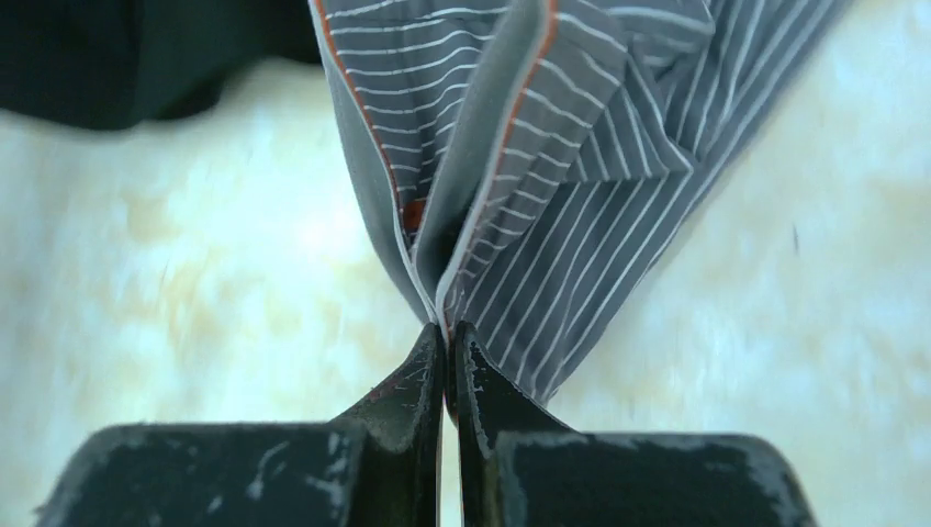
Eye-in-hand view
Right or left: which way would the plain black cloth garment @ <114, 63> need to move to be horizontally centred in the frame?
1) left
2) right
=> 2) right
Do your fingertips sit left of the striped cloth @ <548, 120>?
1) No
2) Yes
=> 2) Yes
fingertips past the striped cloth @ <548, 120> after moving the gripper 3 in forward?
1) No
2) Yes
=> 2) Yes
